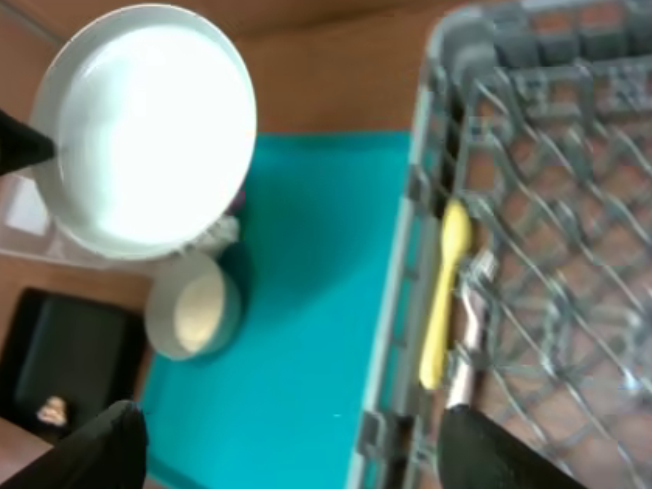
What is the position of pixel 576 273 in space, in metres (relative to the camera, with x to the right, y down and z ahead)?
(0.194, 0.023, 0.405)

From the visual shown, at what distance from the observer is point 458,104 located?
1.502ft

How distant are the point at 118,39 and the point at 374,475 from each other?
38.4 cm

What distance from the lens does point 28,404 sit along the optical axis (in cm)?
70.8

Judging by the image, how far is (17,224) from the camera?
75.0 centimetres

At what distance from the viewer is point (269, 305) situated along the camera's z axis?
0.548 meters

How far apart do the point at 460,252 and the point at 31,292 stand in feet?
2.159

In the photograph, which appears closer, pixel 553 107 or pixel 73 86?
pixel 73 86

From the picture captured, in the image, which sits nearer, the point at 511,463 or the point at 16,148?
the point at 511,463

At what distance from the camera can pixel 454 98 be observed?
45.1 cm

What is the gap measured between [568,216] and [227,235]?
34.7 cm

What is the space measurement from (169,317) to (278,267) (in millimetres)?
150

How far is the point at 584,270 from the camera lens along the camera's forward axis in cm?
40.2

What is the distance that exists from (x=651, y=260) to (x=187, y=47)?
0.380m

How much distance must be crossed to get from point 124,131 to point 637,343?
410 mm

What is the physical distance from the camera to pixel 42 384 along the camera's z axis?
0.705 metres

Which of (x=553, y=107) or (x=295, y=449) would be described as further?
(x=295, y=449)

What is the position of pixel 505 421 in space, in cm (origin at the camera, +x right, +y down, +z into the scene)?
(13.8, 13.7, 39.9)

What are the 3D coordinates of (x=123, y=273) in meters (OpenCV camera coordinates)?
(-0.286, 0.042, 0.691)

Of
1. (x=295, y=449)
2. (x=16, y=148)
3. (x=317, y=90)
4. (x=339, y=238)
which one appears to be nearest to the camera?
(x=16, y=148)

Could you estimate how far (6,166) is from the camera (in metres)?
0.333

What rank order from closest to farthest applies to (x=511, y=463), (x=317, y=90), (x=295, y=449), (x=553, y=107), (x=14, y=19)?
1. (x=511, y=463)
2. (x=553, y=107)
3. (x=295, y=449)
4. (x=317, y=90)
5. (x=14, y=19)

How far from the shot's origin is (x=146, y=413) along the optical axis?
58.8cm
